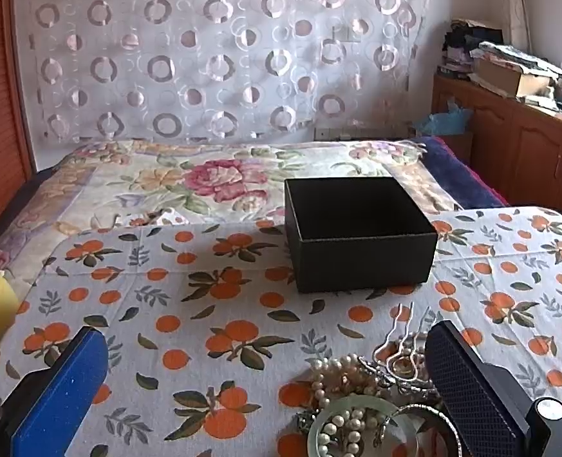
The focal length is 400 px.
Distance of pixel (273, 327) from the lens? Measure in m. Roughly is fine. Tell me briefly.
The depth of pixel (273, 327) is 0.3 m.
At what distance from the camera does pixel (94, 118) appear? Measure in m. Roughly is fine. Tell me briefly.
Pixel (94, 118) has a depth from the camera of 2.0 m.
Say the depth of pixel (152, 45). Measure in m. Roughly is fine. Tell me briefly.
Looking through the camera, pixel (152, 45) is about 1.9 m away.
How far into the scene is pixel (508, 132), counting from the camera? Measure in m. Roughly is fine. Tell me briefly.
Along the camera's viewing axis, pixel (508, 132) is 1.6 m out.
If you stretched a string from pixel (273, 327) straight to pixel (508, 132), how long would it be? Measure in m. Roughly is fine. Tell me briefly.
The straight-line distance between pixel (273, 327) and pixel (508, 132) is 1.8 m.
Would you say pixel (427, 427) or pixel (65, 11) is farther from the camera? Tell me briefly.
Comparing how far pixel (427, 427) and pixel (65, 11) are from the camera, the farther is pixel (65, 11).
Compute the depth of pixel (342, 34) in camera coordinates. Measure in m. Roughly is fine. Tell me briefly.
The distance from the camera to pixel (342, 34) is 2.0 m.
